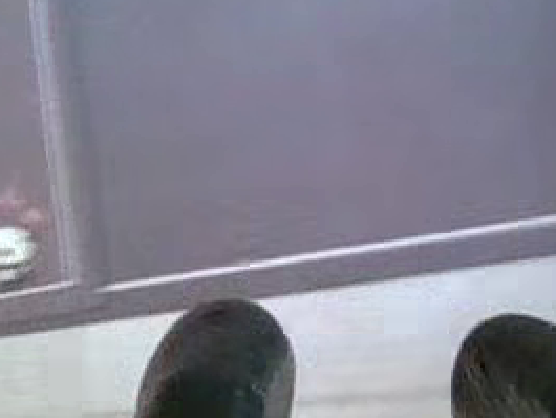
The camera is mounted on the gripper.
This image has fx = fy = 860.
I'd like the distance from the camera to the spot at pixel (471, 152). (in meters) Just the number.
0.689

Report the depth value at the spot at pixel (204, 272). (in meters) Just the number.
0.703

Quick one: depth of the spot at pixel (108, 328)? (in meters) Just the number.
0.713

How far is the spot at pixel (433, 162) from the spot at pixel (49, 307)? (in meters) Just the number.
0.342

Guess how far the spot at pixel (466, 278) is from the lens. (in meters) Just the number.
0.645

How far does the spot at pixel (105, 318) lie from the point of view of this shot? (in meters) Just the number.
0.716

